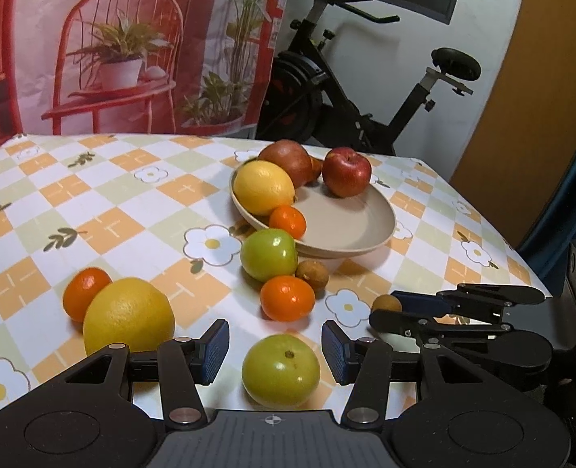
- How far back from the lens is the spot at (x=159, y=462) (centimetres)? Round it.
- I'd say 4 centimetres.
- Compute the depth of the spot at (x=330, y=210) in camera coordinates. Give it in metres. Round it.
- Around 0.36 metres.
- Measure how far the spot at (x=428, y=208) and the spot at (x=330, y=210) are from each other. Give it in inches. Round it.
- ~8 inches
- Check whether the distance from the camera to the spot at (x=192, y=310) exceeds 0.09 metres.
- yep
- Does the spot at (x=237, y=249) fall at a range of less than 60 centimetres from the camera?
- yep
